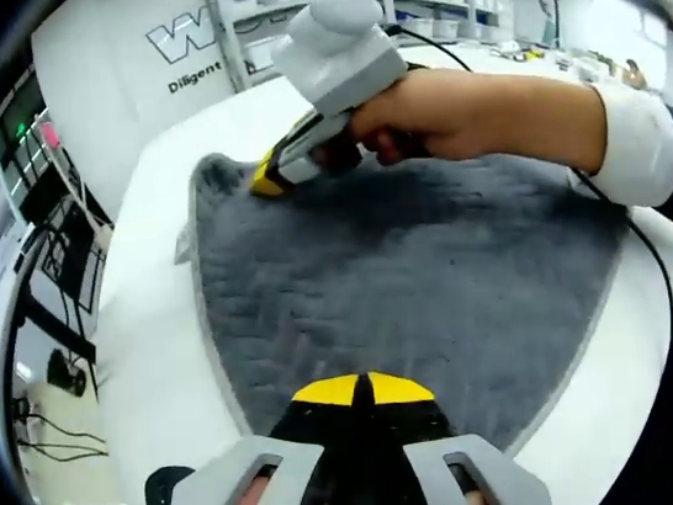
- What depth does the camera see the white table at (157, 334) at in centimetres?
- Around 16.3cm.
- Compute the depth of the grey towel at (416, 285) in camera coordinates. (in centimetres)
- Around 14.4cm.
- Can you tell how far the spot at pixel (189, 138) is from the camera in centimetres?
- Around 52.5cm.
